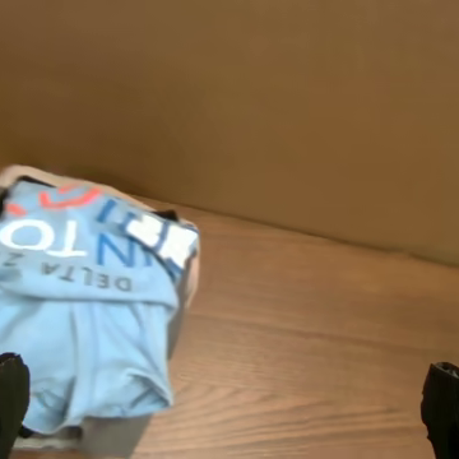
Gripper needs to face the grey garment at [106, 437]. What's the shift across and up/down?
1: 12.0 cm to the left, then 28.9 cm down
2: 12.0 cm to the right, then 28.9 cm down
3: 12.0 cm to the right, then 28.9 cm up
4: 12.0 cm to the left, then 28.9 cm up
1
The light blue T-shirt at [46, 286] closer than 18 cm to the fingertips?
1: Yes
2: No
2
How far from the camera would you say the grey garment at [106, 437] is?
1: 71.0 cm
2: 124.5 cm
3: 40.5 cm
3
